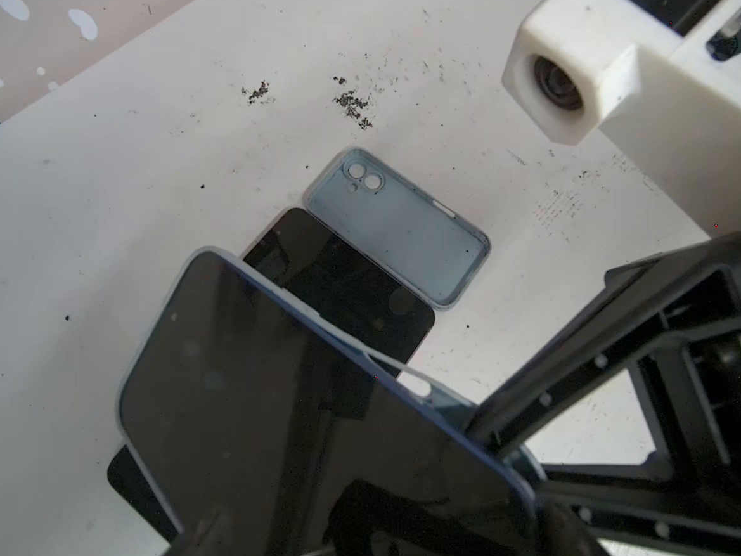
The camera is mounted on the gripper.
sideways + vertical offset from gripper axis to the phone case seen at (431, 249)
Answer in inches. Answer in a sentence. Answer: Move the gripper 1.8 inches to the right and 2.1 inches down.
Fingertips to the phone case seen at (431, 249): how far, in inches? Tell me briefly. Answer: 10.7 inches.
